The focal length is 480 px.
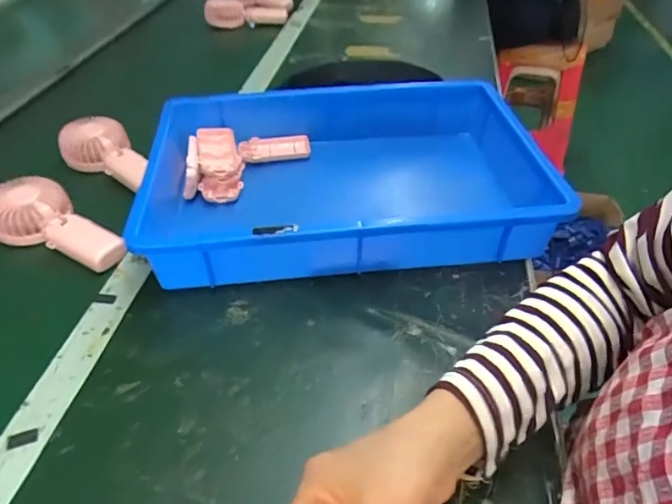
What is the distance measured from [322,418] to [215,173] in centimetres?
34.4

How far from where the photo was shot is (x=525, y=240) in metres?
0.49

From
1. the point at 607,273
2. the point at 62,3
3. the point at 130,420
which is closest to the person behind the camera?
the point at 607,273

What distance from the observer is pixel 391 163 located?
683 millimetres

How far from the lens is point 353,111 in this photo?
67.9 centimetres

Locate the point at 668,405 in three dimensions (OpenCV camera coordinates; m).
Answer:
(0.158, 0.073, 0.229)

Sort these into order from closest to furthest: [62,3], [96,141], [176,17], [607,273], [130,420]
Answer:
[607,273], [130,420], [96,141], [176,17], [62,3]

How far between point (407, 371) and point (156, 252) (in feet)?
0.83

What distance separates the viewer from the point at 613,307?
1.092 feet

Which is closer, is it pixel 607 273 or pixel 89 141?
pixel 607 273

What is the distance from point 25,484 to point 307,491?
237 mm

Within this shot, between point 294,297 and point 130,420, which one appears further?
point 294,297

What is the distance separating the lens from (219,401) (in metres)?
0.41

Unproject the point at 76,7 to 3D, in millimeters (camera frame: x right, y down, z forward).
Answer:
(-775, -732, 1435)

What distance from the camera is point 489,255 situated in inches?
20.12

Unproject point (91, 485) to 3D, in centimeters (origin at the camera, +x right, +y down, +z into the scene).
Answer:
(-18.1, 17.4, 35.7)

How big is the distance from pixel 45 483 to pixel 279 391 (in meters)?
0.18

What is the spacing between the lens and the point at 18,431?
39.0 cm

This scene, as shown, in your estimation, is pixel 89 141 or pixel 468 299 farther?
pixel 89 141

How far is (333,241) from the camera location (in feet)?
1.49

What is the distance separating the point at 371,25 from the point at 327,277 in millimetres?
1029

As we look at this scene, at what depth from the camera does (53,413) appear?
1.318ft

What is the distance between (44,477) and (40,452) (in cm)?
2.2
